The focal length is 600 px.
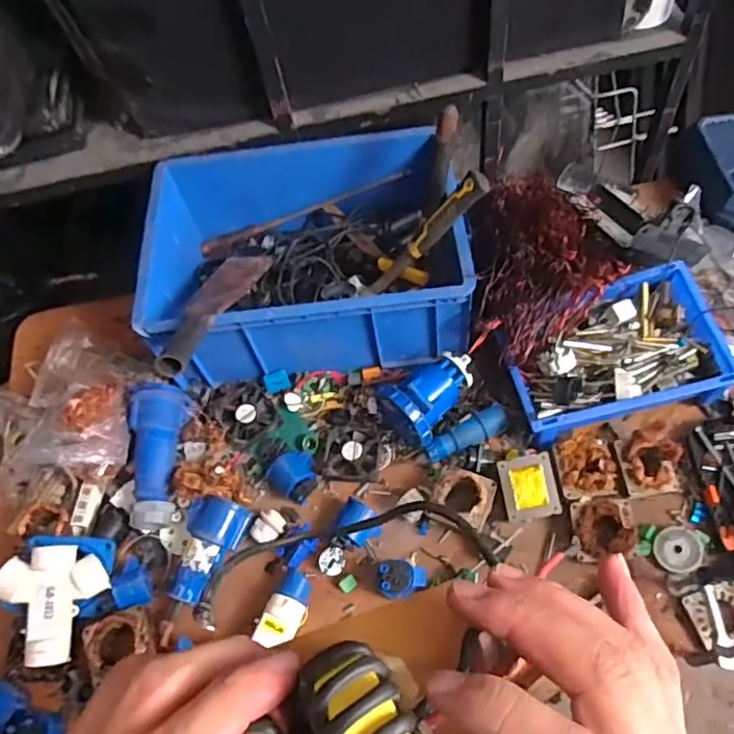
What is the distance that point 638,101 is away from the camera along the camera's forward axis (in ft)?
4.635

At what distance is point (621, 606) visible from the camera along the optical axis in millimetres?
201

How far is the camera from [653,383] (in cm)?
84.1

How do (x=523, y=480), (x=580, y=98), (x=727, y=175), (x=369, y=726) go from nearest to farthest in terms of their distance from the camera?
(x=369, y=726), (x=523, y=480), (x=727, y=175), (x=580, y=98)

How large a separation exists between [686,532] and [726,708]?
79.3 cm

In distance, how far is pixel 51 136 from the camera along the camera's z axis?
102.2cm

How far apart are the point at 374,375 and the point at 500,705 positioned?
0.824m

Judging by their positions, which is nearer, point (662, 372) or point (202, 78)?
point (662, 372)

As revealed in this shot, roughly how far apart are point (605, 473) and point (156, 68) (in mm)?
928

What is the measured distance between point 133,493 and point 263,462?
18.2 centimetres

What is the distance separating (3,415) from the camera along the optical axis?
1.004 metres

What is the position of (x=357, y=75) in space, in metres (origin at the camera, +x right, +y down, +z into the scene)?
(-0.012, -0.479, 1.039)

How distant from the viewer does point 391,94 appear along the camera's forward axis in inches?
42.24

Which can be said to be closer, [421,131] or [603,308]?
[603,308]

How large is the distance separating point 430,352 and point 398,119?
442mm

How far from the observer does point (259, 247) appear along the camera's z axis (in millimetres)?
1096

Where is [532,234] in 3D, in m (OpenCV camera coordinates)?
(0.237, -0.185, 0.850)

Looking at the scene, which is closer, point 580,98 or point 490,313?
point 490,313

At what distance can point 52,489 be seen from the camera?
951mm

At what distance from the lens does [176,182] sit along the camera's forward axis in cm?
108.3

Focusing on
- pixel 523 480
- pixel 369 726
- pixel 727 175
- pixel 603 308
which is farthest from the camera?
pixel 727 175

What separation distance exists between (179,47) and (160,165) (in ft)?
0.585

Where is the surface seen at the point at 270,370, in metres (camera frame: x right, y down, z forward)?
(-0.149, 0.009, 0.966)
